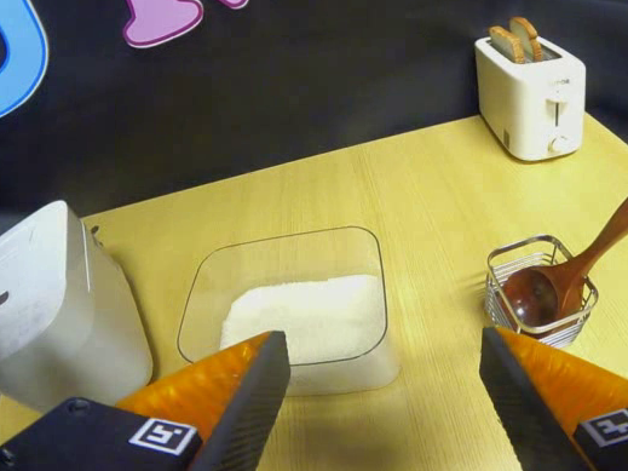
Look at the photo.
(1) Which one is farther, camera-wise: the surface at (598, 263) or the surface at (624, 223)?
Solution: the surface at (598, 263)
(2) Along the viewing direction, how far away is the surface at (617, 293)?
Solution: 33.1 centimetres
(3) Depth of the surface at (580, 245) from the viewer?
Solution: 39.7 centimetres
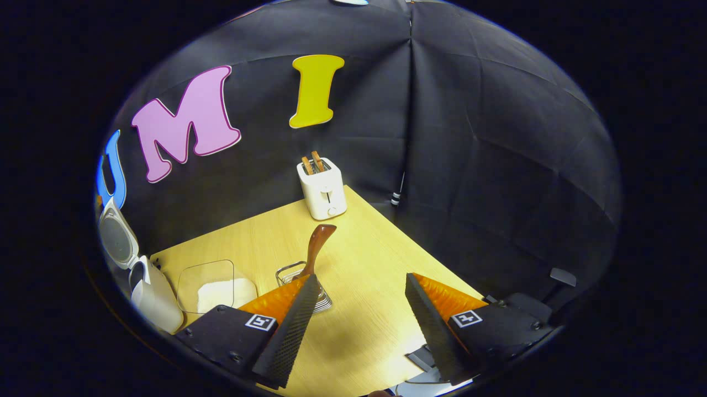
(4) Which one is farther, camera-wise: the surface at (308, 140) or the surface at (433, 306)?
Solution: the surface at (308, 140)
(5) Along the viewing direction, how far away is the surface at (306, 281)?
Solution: 12.9 centimetres
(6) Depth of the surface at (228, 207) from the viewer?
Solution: 54.1 centimetres
